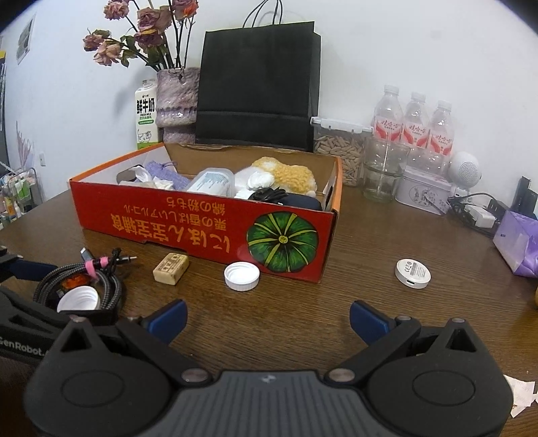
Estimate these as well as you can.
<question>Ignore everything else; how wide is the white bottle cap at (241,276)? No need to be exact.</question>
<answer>Approximately 3cm.</answer>
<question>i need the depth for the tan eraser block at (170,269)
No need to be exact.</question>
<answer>Approximately 21cm.</answer>
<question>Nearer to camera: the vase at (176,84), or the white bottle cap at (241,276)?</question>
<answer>The white bottle cap.</answer>
